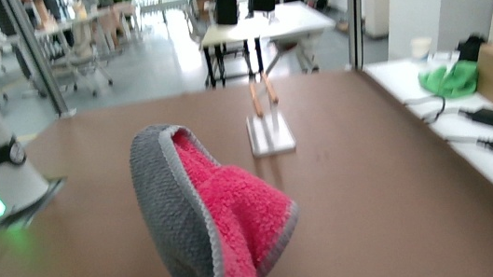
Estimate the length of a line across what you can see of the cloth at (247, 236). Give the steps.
True span ~ 6.2 cm
Edge pixels: (169, 272), (296, 215)
Apparent span = sqrt((296 - 169)**2 + (272 - 215)**2) = 139 px
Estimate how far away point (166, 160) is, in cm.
15.2
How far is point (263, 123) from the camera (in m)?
1.001
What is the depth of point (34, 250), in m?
0.666
